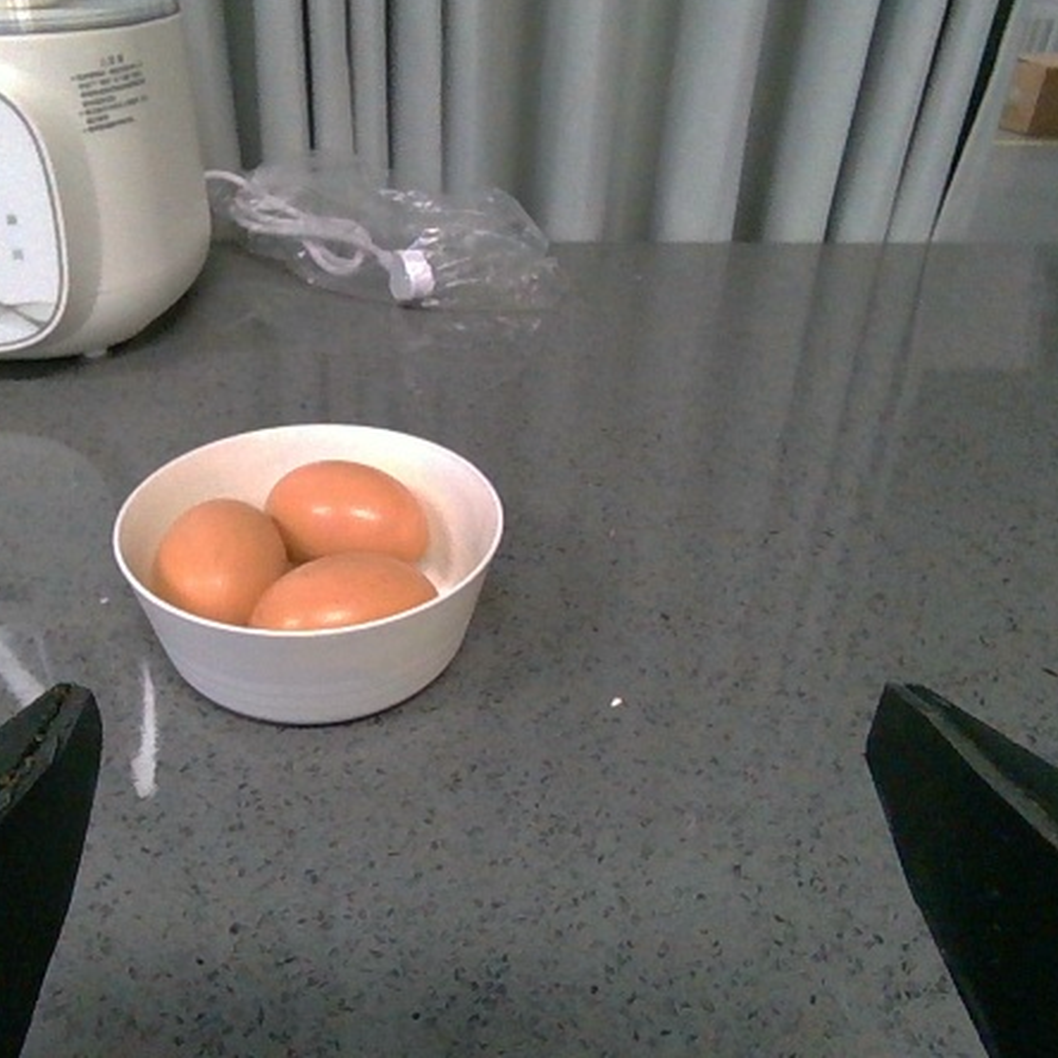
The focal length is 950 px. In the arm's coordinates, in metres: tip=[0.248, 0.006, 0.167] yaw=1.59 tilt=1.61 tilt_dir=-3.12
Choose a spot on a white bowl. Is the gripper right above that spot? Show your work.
White bowl: pixel (327, 675)
Where the gripper would land: below the image
Offset right in the image ≈ -0.028 m
Offset up in the image ≈ 0.126 m
Image right, in the arm's axes = (cos(yaw), sin(yaw)) = (cos(1.59), sin(1.59)) = (-0.019, 1.000)
Image up, in the arm's axes = (-sin(yaw), cos(yaw)) = (-1.000, -0.019)
Move = offset right × image right + offset up × image up = -0.028 × (-0.019, 1.000) + 0.126 × (-1.000, -0.019) = (-0.125, -0.030) m
New position = tip + move = (0.248, 0.006) + (-0.125, -0.030) = (0.123, -0.024) m
Length of the move = √((-0.125)² + (-0.030)²) = 0.129 m
Lined up (within 0.02 m)? 0.129 ≥ 0.02, so no
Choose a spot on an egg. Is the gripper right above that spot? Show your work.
Egg: pixel (332, 508)
Where the gripper would land: below the image
Offset right in the image ≈ -0.029 m
Offset up in the image ≈ 0.195 m
Image right, in the arm's axes = (cos(yaw), sin(yaw)) = (cos(1.59), sin(1.59)) = (-0.019, 1.000)
Image up, in the arm's axes = (-sin(yaw), cos(yaw)) = (-1.000, -0.019)
Move = offset right × image right + offset up × image up = -0.029 × (-0.019, 1.000) + 0.195 × (-1.000, -0.019) = (-0.194, -0.033) m
New position = tip + move = (0.248, 0.006) + (-0.194, -0.033) = (0.054, -0.027) m
Length of the move = √((-0.194)² + (-0.033)²) = 0.197 m
Lined up (within 0.02 m)? 0.197 ≥ 0.02, so no
